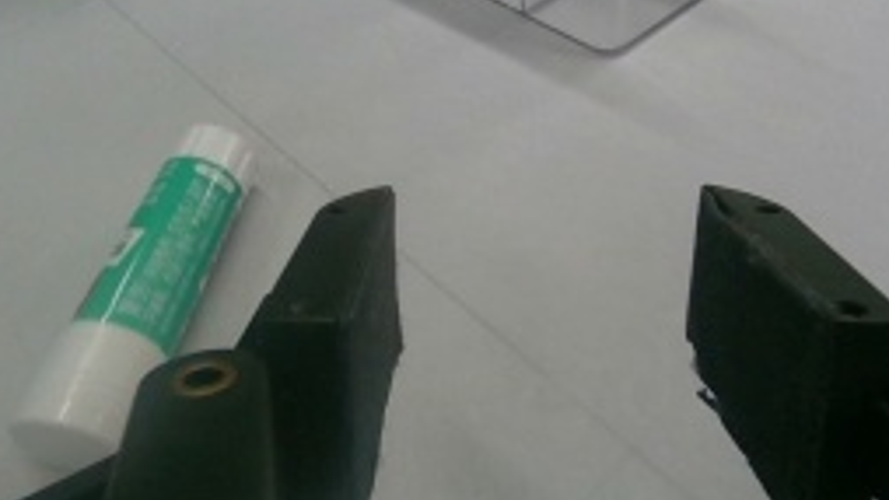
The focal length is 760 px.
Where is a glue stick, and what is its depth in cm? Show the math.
Location: (138, 309)
Edge pixels: (45, 464), (240, 141)
Apparent span = √((240 - 45)² + (464 - 141)²) = 377 px
Real span ≈ 9.7 cm
Distance = focal length × real span / apparent span = 760 × 9.7 / 377 = 19.6 cm
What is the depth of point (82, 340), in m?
0.171
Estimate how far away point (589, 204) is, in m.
0.218
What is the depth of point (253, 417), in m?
0.063
